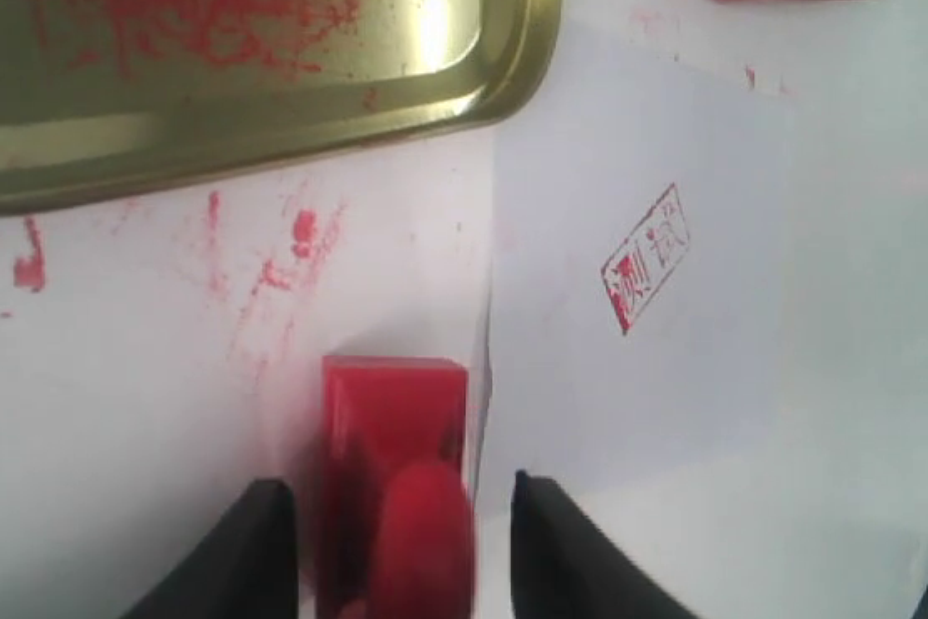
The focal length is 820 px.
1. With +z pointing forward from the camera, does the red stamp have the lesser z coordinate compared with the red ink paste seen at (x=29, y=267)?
no
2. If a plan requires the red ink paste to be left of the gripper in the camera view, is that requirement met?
yes
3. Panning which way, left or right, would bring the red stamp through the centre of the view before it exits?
right
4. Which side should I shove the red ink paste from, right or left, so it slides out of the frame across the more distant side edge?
left
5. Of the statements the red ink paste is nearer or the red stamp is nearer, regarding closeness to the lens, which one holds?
the red ink paste is nearer
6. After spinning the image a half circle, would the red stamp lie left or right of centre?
left
